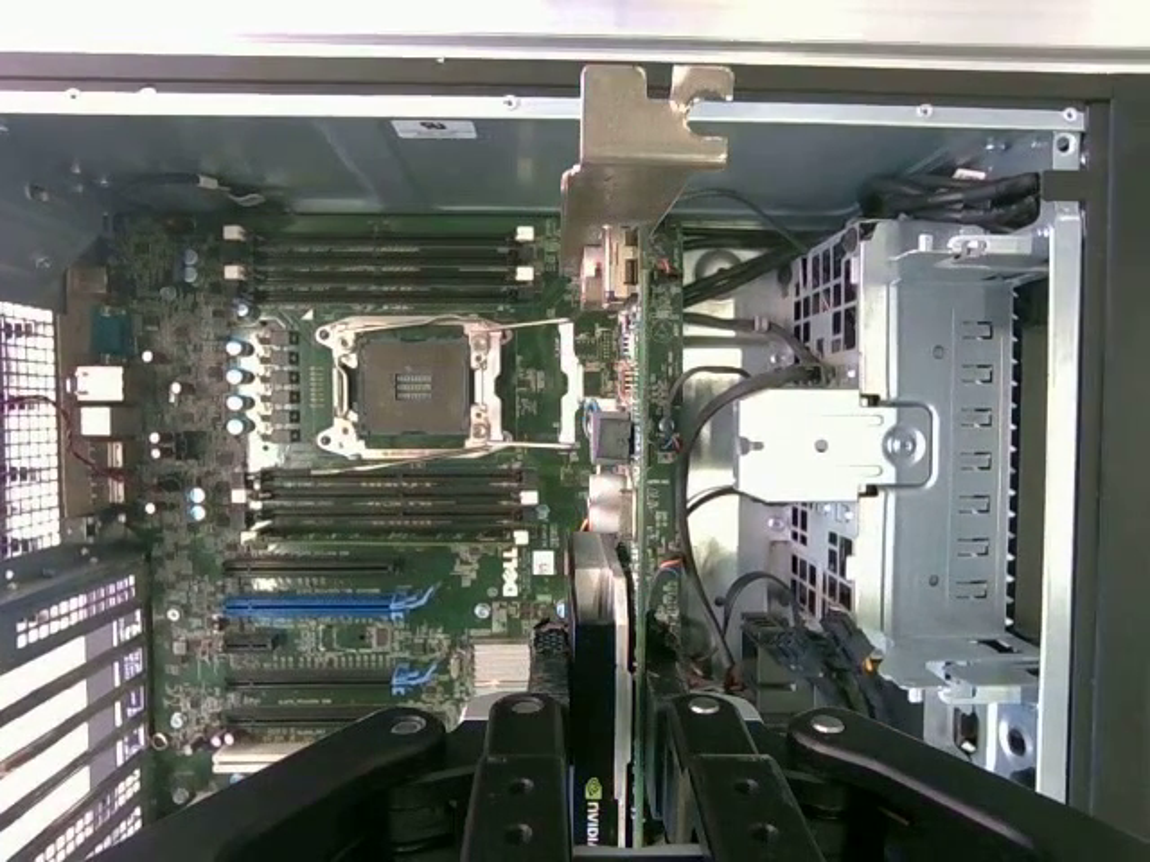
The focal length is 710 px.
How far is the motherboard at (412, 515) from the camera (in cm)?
37.7
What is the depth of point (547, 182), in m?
0.33
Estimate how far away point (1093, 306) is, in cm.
23.9
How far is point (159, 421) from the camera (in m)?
0.37
